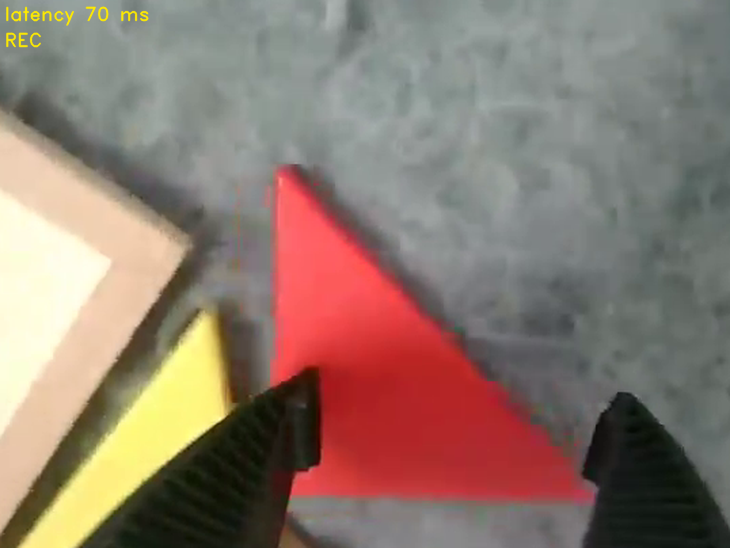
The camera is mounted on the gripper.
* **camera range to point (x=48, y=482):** 130 mm.
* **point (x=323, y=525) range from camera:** 140 mm.
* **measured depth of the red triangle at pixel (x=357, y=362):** 125 mm.
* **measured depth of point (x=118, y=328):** 114 mm.
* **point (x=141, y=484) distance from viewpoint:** 91 mm.
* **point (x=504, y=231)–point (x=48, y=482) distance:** 109 mm.
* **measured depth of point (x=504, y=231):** 124 mm.
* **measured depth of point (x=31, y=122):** 111 mm.
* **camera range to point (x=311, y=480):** 129 mm.
